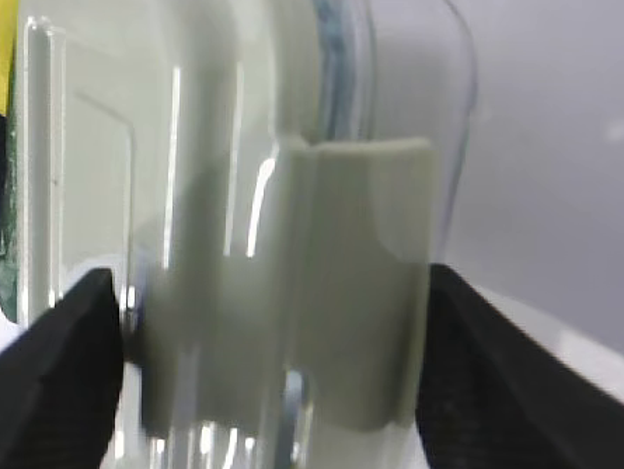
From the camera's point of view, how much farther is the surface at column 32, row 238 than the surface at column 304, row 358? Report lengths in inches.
2.2 inches, approximately.
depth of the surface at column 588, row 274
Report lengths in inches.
4.8 inches or so.
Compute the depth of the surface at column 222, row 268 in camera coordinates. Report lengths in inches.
Maybe 3.9 inches.
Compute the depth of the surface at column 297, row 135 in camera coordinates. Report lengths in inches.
The camera is 3.5 inches from the surface at column 297, row 135.
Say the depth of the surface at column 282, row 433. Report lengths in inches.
The depth is 4.1 inches.
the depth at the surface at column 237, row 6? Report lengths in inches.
Maybe 3.5 inches.
